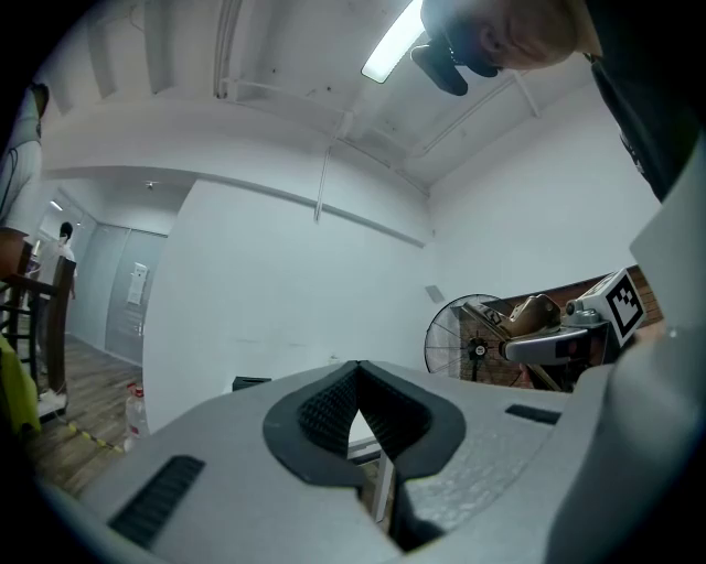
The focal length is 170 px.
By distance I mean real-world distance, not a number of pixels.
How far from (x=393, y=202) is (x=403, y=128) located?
3.178ft

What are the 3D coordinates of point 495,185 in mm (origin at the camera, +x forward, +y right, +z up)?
(1248, 1449, 970)

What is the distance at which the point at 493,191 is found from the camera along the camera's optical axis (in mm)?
1270

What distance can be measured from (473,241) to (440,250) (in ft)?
1.278

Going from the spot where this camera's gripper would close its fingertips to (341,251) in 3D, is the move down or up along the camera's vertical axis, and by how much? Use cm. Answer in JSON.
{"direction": "up", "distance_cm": 28.8}

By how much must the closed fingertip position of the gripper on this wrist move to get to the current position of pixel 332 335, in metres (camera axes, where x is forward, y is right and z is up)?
(1.020, -0.152, -0.332)

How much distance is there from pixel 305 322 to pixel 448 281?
1436 millimetres

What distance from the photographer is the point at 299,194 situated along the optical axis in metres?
1.210

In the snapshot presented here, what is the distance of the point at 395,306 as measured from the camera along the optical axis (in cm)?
144.5

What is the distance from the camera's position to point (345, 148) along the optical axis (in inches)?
62.15

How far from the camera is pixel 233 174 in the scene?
0.988 meters

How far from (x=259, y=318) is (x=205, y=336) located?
353 millimetres

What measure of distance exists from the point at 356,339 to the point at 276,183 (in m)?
1.370

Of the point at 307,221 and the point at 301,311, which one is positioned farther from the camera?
the point at 307,221

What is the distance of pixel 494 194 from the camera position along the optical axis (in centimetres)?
125.6

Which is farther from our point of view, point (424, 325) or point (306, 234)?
point (424, 325)

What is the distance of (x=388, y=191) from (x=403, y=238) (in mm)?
575

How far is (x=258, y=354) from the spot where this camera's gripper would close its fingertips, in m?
1.053

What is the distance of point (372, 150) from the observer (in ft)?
5.651

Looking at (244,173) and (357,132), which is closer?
(244,173)

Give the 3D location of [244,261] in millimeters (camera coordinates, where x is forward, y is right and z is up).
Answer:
(977, -713, 125)

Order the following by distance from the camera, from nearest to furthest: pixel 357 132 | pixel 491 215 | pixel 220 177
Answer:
pixel 220 177 < pixel 491 215 < pixel 357 132

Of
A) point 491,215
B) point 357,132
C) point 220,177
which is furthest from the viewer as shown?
point 357,132

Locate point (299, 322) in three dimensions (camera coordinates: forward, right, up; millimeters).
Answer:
(1055, -355, -276)

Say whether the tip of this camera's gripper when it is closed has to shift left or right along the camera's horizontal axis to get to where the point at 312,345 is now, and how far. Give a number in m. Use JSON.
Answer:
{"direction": "left", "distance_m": 0.278}

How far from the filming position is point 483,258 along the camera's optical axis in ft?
4.295

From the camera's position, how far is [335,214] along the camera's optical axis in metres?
1.389
